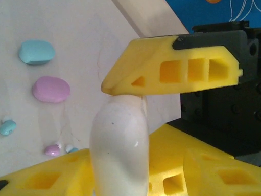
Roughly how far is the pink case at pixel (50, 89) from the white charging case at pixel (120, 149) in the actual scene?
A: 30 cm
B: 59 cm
A
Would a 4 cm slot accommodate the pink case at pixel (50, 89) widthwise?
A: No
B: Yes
A
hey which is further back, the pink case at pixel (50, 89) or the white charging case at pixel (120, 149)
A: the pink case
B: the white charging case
A
